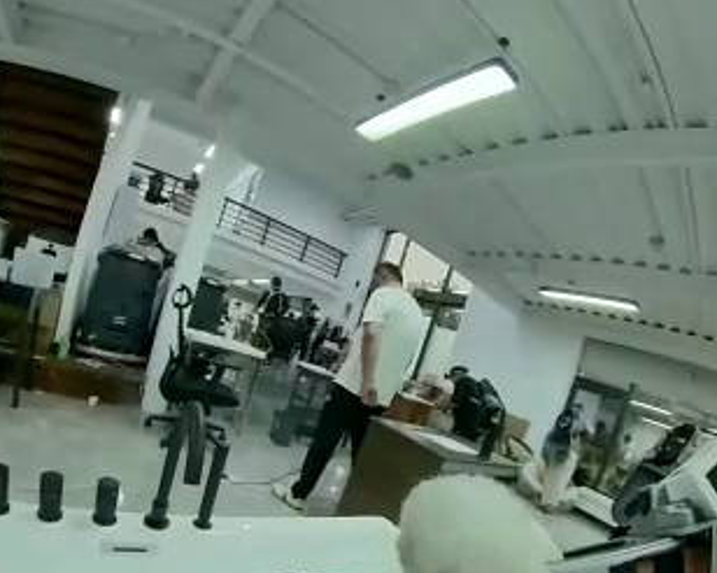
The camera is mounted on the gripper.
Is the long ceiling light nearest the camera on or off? On
How far off is point 587,255 from whoever took this picture? A rough figure will do. Don't use digits. twelve feet
How far from the camera would you say point 510,280 is? A rough figure will do. Don't use digits. seventeen feet
Straight-line distance, point 615,485 to the spot at 480,541? A rough figure will do. Don't use digits. eighteen feet
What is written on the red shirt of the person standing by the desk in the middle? The shirt that person is wearing is white, not red.
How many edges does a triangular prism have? A triangular prism has nine edges.
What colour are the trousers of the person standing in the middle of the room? Black
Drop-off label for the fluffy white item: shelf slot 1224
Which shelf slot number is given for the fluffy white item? The fluffy white item should go to shelf slot 1224.
What's the distance from my viewpoint to point 327,92? A rough figure will do. Don't use digits. nine feet
